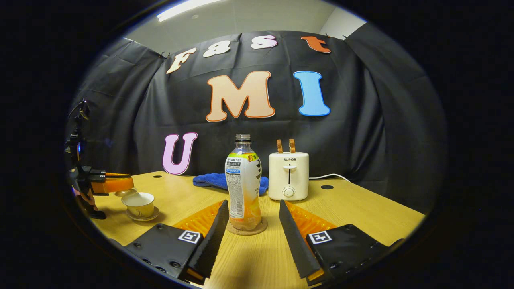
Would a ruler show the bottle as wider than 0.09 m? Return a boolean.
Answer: False
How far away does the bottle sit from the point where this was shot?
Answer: Approximately 0.192 m.
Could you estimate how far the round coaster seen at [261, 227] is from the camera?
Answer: Approximately 0.224 m.
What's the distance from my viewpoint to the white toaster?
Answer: Approximately 0.343 m.
